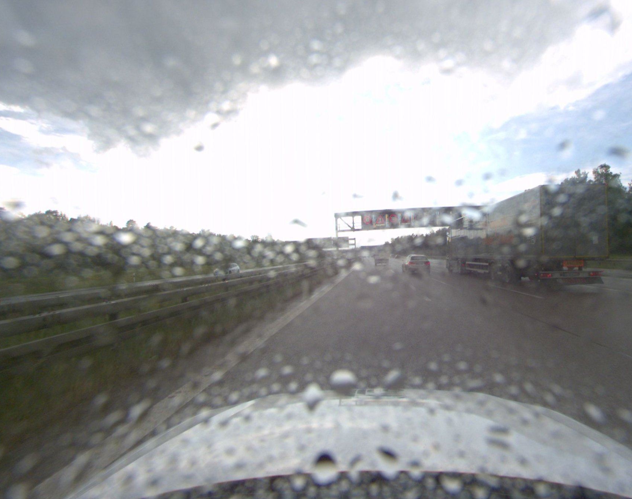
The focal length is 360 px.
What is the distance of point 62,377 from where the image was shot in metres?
4.28

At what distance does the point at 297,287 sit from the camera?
1510 centimetres

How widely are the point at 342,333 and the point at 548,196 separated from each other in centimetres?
949

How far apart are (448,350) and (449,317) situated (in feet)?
9.47

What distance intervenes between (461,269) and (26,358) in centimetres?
2275

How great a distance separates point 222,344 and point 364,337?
8.13 feet

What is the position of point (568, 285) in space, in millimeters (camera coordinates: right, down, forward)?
(8795, 1243, 11276)

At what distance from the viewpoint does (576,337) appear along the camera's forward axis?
5.49m

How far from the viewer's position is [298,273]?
17.0 meters

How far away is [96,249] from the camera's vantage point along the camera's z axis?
73.2 metres

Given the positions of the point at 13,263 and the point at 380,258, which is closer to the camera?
the point at 380,258

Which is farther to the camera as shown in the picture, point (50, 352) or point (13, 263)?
point (13, 263)

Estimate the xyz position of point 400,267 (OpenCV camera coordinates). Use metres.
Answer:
(6.20, 1.29, 25.07)

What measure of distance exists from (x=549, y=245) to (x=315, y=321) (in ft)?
29.0

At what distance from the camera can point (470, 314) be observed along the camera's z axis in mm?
8135

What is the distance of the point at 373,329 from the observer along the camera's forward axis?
23.5 ft

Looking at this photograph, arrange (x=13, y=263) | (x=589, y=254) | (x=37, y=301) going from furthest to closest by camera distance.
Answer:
(x=13, y=263) > (x=589, y=254) > (x=37, y=301)

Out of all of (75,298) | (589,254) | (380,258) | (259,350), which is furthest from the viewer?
(380,258)

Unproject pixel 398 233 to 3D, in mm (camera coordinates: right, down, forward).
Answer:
(12619, -2318, 52081)

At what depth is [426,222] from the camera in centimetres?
5140

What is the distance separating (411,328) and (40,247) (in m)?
67.4

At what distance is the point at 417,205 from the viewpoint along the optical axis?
51.6m

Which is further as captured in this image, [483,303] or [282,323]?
[483,303]
